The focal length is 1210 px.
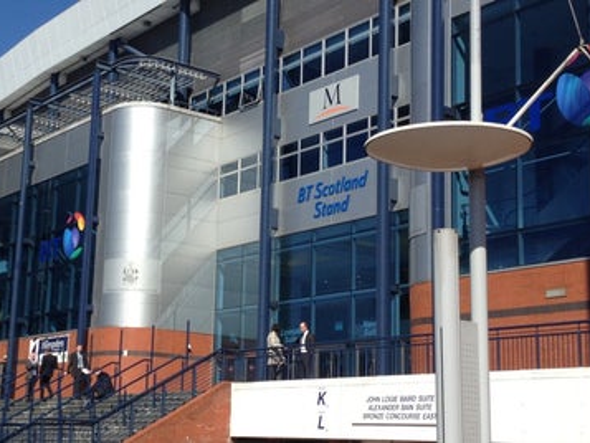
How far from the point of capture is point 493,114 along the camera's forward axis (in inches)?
1077

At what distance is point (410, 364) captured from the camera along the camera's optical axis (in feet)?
81.7

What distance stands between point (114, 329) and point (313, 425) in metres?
14.0

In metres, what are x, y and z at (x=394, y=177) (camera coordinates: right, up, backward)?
(2.40, 1.06, -29.66)

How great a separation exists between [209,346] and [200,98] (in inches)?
343

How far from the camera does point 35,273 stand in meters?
41.5

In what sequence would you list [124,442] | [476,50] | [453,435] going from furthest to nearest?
[124,442]
[476,50]
[453,435]

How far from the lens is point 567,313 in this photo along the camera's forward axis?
78.9 feet

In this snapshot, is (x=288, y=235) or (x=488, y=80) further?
(x=288, y=235)

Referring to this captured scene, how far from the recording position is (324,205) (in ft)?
106

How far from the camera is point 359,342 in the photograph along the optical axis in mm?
23703

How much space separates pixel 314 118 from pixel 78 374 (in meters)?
9.48

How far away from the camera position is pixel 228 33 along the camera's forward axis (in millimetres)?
39074

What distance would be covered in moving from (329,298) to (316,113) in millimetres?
5349

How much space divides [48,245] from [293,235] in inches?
437

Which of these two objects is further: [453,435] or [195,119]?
[195,119]

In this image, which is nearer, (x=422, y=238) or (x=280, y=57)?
(x=422, y=238)

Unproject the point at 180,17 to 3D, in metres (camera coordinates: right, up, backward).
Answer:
(-3.84, 6.89, -40.67)

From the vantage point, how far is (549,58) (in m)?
26.3

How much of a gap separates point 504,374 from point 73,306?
22064 millimetres

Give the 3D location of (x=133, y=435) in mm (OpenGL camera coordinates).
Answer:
(-3206, -4246, -23829)

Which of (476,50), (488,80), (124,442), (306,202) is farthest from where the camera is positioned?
(306,202)

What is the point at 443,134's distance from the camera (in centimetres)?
1051
